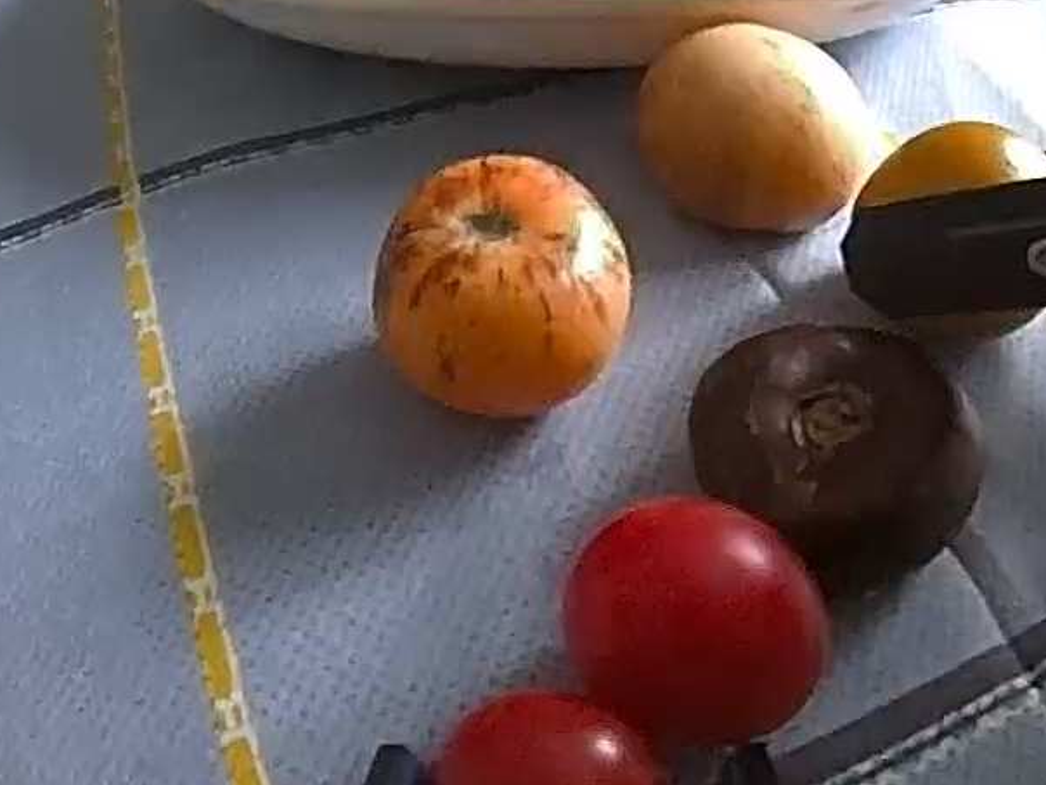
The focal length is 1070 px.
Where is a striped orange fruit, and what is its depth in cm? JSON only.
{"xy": [501, 279], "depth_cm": 14.7}
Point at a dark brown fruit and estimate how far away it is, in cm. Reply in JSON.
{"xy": [835, 446], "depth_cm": 14.1}
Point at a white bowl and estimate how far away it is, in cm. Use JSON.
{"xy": [567, 25], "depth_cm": 19.2}
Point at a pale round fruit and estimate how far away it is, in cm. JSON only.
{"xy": [748, 123], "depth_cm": 17.7}
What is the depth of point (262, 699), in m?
0.139
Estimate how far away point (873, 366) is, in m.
0.148
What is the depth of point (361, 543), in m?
0.155
